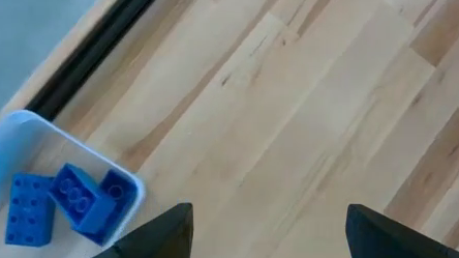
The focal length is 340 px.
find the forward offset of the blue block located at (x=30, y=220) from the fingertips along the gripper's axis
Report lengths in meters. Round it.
About 0.17 m along the axis.
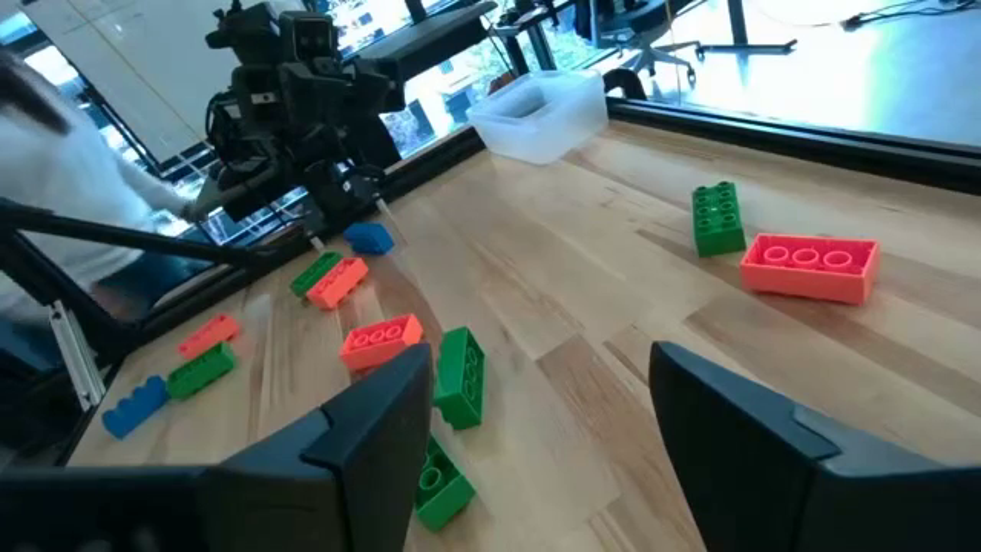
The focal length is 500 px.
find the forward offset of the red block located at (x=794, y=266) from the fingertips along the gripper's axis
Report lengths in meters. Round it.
About 0.18 m along the axis.
